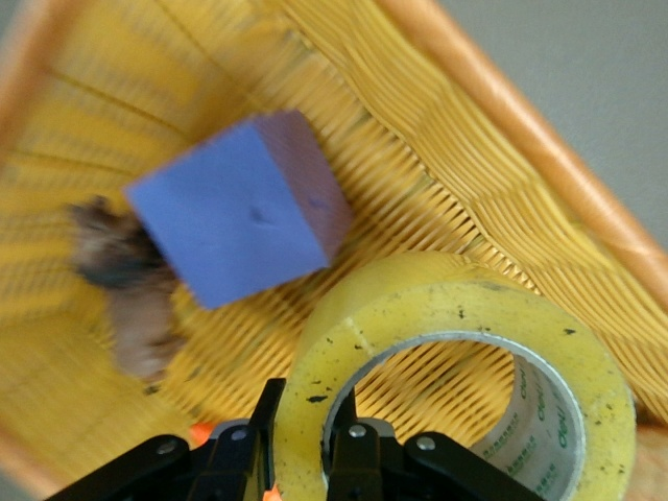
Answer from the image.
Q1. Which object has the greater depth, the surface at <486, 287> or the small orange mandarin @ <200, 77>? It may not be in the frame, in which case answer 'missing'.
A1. missing

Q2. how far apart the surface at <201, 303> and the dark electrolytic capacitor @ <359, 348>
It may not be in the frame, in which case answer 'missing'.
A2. missing

